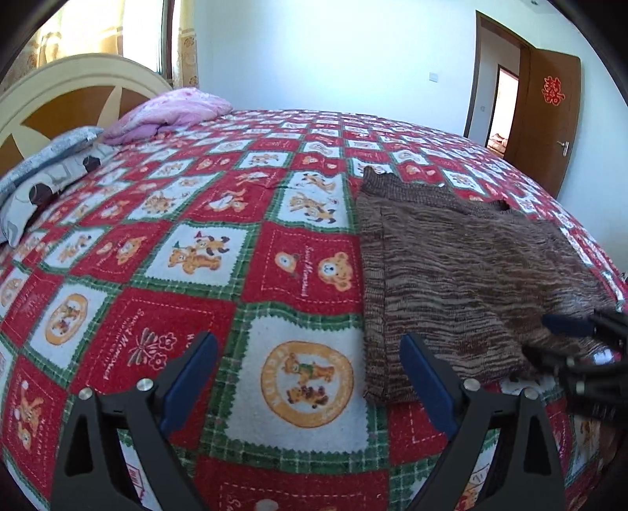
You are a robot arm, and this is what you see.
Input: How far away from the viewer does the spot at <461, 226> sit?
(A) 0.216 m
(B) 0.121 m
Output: (A) 0.216 m
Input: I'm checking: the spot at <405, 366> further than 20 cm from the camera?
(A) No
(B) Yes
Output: (A) No
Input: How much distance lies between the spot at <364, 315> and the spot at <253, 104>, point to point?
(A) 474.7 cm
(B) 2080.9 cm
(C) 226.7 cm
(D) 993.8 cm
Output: (C) 226.7 cm
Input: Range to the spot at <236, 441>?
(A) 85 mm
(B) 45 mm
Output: (A) 85 mm
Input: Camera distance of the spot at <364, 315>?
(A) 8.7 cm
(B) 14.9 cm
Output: (B) 14.9 cm
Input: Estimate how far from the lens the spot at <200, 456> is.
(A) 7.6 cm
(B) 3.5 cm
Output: (A) 7.6 cm
